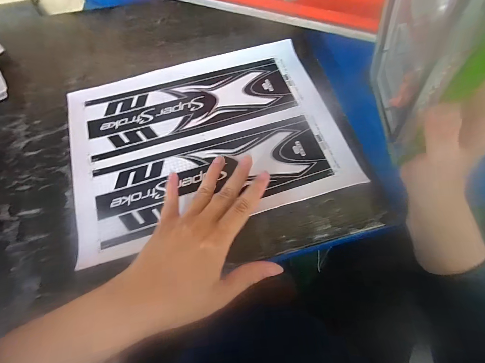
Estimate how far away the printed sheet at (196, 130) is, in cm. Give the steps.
Endpoints: (74, 266), (369, 179)
Actual span ~ 38.7 cm
Apparent span = sqrt((369 - 74)**2 + (266 - 179)**2) = 308 px
Focal length ~ 250 px
Distance from the camera = focal length * actual span / apparent span = 250 * 38.7 / 308 = 31.4 cm
